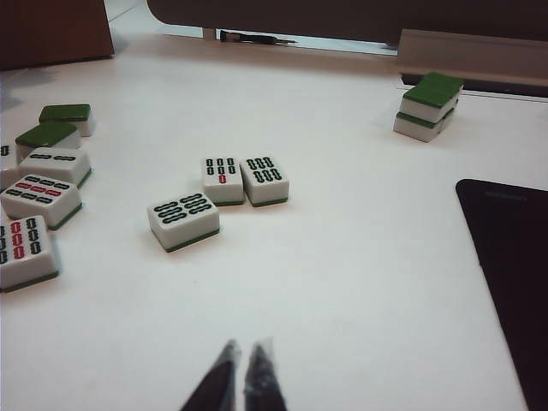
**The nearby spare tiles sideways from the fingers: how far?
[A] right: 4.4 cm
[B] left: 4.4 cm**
[B]

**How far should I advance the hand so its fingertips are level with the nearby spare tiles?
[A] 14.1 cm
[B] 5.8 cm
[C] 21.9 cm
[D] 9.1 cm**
[C]

